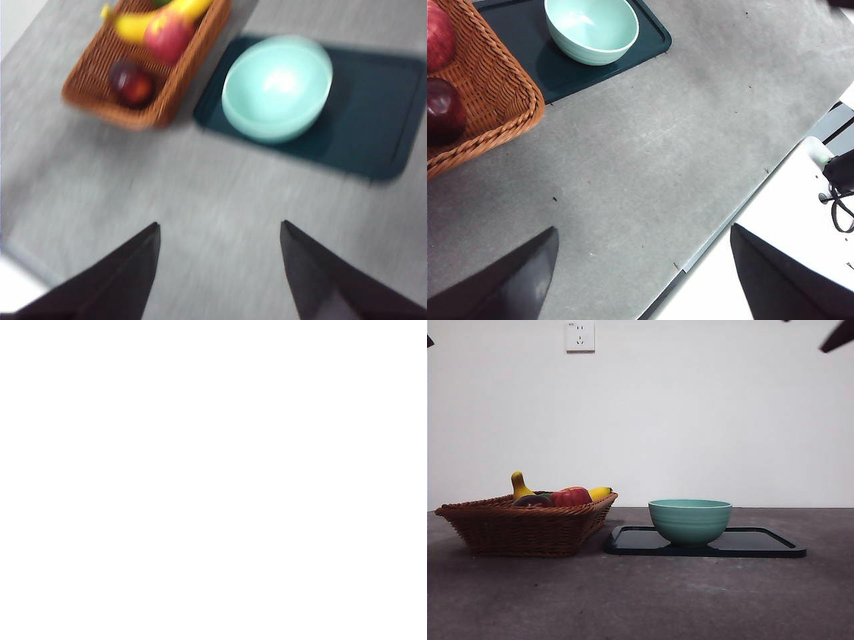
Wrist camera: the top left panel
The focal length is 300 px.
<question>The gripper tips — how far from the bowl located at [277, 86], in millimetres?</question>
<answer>around 304 millimetres</answer>
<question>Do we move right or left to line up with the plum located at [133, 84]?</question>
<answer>left</answer>
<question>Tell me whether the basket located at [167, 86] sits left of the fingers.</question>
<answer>yes</answer>
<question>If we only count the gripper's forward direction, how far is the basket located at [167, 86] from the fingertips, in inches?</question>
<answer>around 11.4 inches</answer>
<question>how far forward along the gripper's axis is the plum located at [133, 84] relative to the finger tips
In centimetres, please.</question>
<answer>around 32.5 centimetres</answer>
